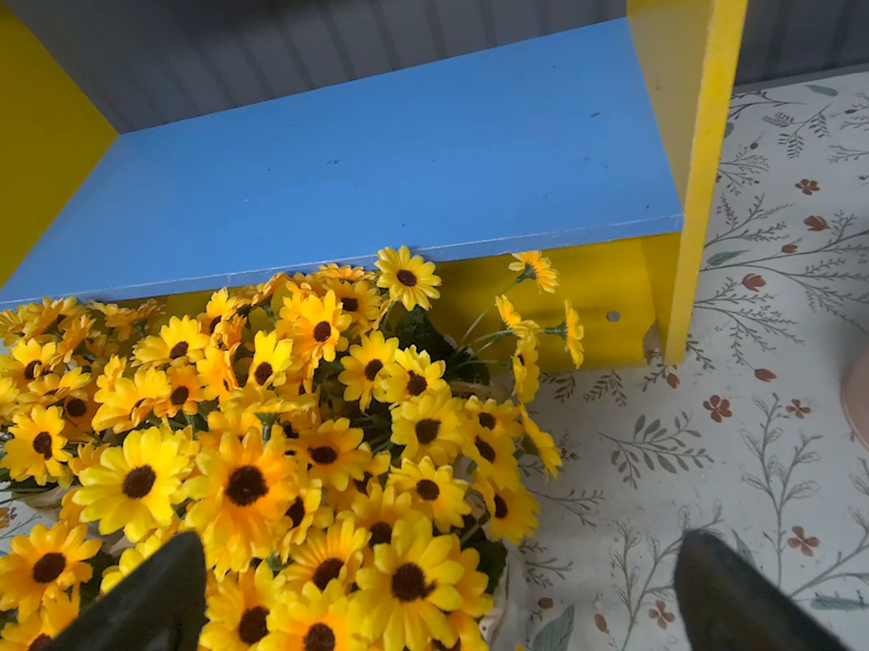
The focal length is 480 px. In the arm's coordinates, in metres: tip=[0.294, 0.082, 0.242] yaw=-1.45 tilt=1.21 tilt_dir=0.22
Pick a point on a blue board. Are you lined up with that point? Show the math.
Blue board: at (496, 152)
Spot straight below the gripper: (526, 645)
Offset right in the image ≈ 0.007 m, after correcting for the viewing angle (in raw pixels, the point is left of the landing spot)
Offset up in the image ≈ 0.247 m
Image right, in the arm's axes = (cos(yaw), sin(yaw)) = (cos(-1.45), sin(-1.45)) = (0.121, -0.993)
Image up, in the arm's axes = (-sin(yaw), cos(yaw)) = (0.993, 0.121)
Move = offset right × image right + offset up × image up = 0.007 × (0.121, -0.993) + 0.247 × (0.993, 0.121) = (0.246, 0.023) m
Goal = tip + move = (0.294, 0.082) + (0.246, 0.023) = (0.540, 0.105) m
Length of the move = √(0.246² + 0.023²) = 0.247 m
Lined up (within 0.02 m)? 0.247 ≥ 0.02, so no
